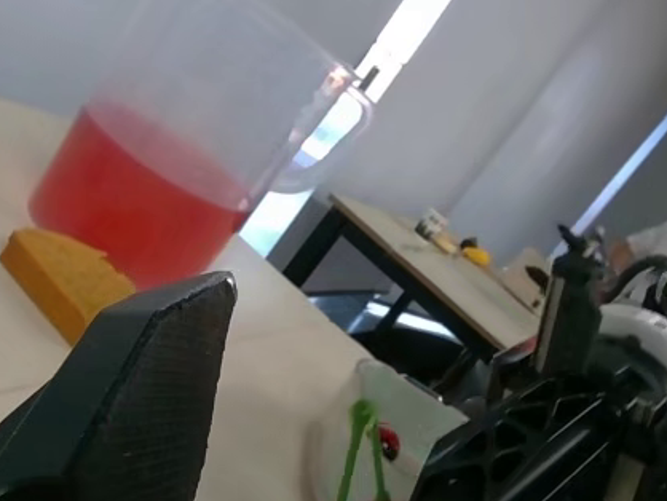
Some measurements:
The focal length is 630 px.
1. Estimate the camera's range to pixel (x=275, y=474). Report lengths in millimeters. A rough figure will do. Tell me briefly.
Somewhere near 445 mm.
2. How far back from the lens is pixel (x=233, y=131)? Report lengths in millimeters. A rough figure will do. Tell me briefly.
About 532 mm.
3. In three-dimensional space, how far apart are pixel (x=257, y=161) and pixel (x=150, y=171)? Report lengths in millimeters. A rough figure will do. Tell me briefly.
96 mm or so.
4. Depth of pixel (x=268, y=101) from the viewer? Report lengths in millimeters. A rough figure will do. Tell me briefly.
Looks like 541 mm.
